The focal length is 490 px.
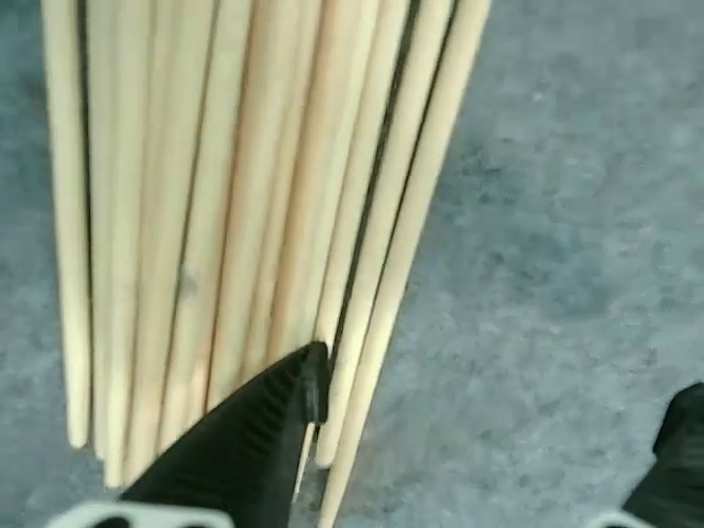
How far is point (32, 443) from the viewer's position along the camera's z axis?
0.128 m

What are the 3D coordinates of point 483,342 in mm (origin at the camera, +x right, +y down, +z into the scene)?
(30, 20, 124)

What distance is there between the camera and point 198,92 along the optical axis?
0.092 m

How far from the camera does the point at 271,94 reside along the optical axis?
0.301 ft

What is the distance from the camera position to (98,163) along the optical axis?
9.7cm

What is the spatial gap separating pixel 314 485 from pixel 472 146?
0.100 metres

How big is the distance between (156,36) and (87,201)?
3.6 cm

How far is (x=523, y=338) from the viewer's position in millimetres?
124

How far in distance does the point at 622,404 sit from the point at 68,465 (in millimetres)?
148

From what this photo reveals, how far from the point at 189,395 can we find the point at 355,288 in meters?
0.047

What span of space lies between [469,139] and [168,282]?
70 millimetres

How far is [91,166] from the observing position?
0.098 m

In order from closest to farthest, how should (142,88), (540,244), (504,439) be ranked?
(142,88), (540,244), (504,439)

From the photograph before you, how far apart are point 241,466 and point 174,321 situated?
0.129ft

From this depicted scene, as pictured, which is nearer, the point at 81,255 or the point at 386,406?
the point at 81,255

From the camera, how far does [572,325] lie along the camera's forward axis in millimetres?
123

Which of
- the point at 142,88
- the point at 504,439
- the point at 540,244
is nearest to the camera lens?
the point at 142,88

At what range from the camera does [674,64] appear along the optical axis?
0.330 ft

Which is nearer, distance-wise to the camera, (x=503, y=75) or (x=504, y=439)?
(x=503, y=75)

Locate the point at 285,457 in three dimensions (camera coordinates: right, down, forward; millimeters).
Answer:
(-15, 37, 95)

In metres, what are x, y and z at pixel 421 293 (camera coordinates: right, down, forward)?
(0.014, 0.007, 0.118)

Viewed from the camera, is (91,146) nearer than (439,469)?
Yes

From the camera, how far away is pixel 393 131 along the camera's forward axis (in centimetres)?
9.7
